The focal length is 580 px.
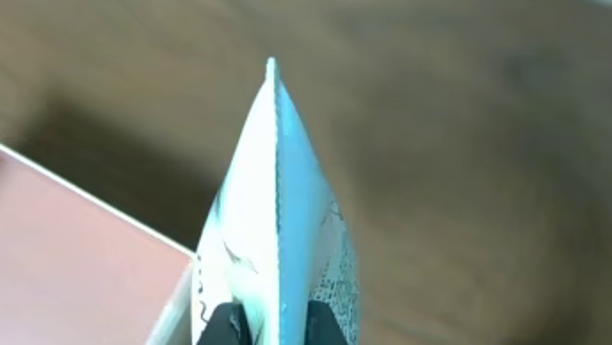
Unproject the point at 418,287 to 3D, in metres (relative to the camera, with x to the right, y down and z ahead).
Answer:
(0.075, 0.077, 0.400)

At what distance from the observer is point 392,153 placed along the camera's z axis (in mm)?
425

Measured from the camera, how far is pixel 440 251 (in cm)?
40.7

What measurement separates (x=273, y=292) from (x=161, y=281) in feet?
1.08

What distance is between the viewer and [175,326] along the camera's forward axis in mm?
307

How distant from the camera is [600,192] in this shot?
0.42 meters

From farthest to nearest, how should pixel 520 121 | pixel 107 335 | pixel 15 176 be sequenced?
pixel 520 121 > pixel 15 176 > pixel 107 335

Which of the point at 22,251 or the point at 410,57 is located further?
the point at 410,57

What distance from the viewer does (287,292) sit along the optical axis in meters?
0.08

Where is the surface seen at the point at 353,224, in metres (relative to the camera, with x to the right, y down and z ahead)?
(0.032, 0.036, 0.410)

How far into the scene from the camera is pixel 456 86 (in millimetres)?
441

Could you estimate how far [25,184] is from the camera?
40.7cm

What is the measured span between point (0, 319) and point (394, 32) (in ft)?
1.16

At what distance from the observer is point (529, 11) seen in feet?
1.51

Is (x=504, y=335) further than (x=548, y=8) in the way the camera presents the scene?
No

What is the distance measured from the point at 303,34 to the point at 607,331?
0.971 ft

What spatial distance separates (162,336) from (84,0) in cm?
28.9

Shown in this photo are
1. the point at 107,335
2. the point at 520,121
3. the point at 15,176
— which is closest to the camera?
the point at 107,335

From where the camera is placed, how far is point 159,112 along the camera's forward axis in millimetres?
427

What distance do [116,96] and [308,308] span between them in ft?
1.23

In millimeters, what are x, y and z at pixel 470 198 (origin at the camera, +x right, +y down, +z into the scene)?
(116, 18, 418)

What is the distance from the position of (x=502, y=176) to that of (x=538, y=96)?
0.07 m

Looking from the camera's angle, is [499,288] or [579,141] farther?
[579,141]
